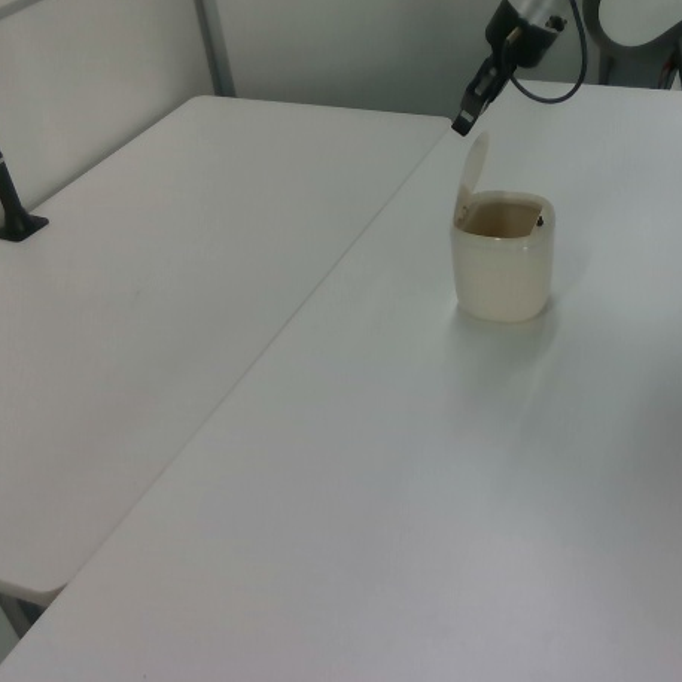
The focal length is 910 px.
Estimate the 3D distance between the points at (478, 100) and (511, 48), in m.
0.069
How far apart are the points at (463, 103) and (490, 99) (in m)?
0.033
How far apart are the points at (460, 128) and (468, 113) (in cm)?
2.2
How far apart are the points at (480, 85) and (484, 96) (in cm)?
1.3
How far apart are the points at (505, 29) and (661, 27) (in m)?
0.208
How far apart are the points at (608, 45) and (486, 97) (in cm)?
18.3
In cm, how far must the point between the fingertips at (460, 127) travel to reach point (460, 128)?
1.5
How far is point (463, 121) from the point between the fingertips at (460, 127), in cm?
2.3
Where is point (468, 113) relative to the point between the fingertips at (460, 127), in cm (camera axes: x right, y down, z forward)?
0.8, -1.1, -2.6
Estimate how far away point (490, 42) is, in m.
1.027
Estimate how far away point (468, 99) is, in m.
1.059
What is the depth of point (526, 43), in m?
1.010
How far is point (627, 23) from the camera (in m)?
0.859
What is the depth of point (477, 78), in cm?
107.4
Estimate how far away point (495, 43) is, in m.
1.023
